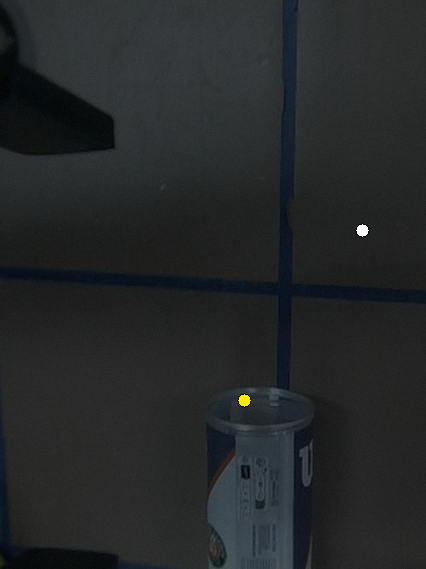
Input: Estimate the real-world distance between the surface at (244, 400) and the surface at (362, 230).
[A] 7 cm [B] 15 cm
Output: [B]
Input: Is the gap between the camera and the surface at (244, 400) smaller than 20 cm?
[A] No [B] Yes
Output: [A]
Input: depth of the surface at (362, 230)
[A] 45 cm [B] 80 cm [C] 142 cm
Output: [A]
